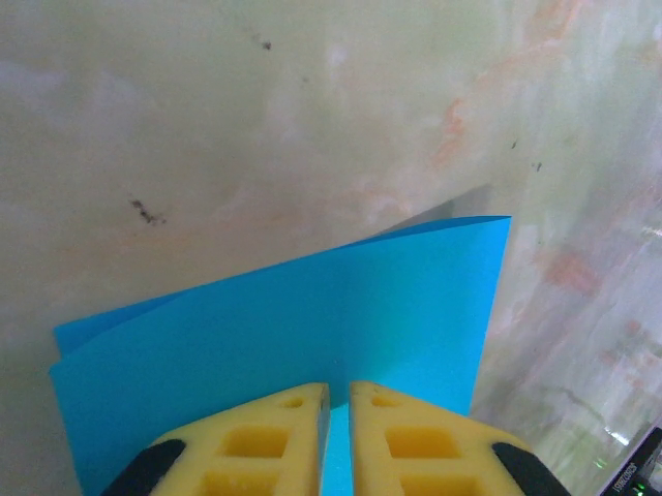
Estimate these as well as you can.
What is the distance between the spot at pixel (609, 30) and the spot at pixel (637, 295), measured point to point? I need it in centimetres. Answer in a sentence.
I'd say 16.8 centimeters.

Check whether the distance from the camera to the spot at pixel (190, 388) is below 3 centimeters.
no

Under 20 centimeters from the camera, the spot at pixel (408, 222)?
yes

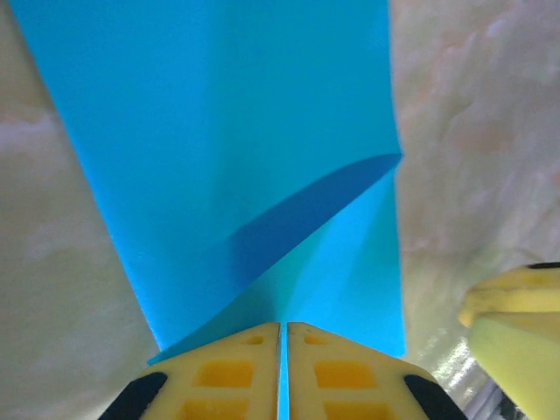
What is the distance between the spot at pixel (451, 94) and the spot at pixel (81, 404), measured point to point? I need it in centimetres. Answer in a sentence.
I'd say 16.4 centimeters.

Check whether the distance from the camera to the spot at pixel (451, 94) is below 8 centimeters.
no

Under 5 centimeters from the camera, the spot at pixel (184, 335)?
no

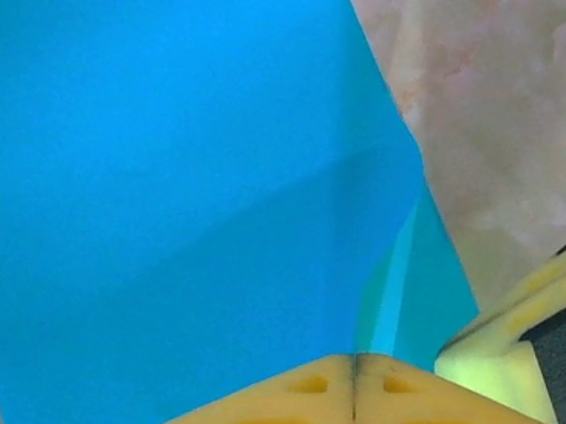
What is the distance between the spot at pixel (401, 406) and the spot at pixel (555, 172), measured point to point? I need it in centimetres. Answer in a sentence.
I'd say 11.3 centimeters.

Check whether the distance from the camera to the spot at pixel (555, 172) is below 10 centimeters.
no

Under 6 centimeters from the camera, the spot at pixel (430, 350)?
no

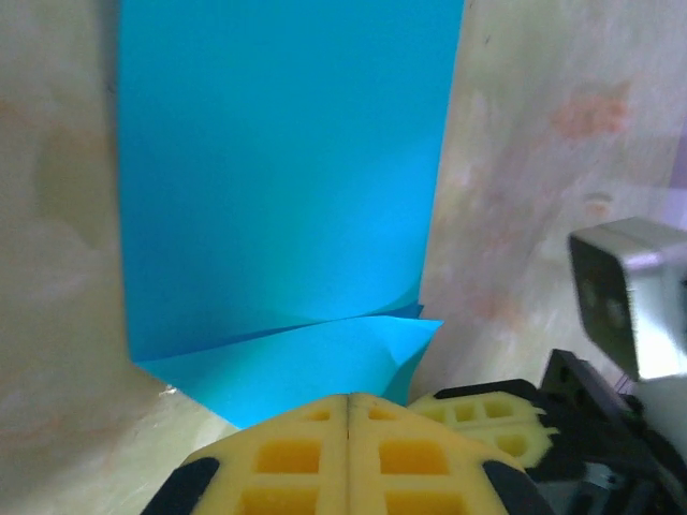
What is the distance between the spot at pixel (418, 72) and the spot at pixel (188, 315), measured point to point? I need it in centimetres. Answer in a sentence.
I'd say 10.1 centimeters.

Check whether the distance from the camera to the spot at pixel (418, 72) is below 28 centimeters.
yes

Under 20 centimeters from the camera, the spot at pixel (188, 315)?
yes

